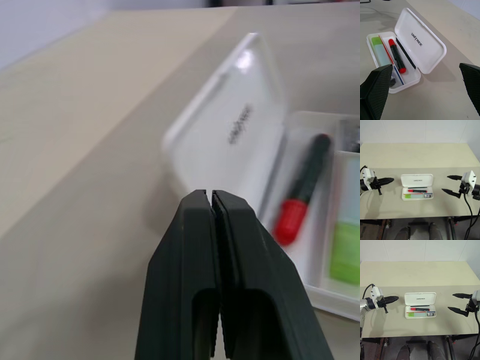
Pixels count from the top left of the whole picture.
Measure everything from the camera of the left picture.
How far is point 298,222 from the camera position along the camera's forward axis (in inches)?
7.84

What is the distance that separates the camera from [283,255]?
67mm

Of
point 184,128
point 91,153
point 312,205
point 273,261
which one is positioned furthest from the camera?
point 91,153

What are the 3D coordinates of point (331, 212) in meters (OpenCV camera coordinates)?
(0.107, 0.023, 0.205)

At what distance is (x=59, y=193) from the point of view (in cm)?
28.4

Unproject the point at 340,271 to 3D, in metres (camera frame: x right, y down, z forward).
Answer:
(0.094, 0.054, 0.169)

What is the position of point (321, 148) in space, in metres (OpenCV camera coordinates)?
(0.121, -0.027, 0.249)

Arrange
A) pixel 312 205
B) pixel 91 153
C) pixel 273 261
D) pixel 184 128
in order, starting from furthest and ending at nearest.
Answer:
1. pixel 91 153
2. pixel 312 205
3. pixel 184 128
4. pixel 273 261

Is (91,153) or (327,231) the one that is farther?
(91,153)

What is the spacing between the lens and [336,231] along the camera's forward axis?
0.18m

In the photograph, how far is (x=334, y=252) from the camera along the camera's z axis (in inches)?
7.00

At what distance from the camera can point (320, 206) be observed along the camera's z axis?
21.7 cm

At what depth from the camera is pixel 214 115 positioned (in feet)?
0.60

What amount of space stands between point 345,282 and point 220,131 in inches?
4.55

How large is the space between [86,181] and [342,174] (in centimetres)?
22.6

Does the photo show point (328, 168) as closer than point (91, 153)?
Yes

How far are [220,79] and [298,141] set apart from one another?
0.12 meters

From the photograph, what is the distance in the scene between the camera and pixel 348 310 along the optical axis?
0.15 metres

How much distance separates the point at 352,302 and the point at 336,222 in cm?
5.8

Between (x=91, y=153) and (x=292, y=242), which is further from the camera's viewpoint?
(x=91, y=153)

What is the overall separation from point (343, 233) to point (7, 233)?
0.26m

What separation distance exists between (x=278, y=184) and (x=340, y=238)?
6.7cm

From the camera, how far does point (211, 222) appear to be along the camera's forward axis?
0.07m
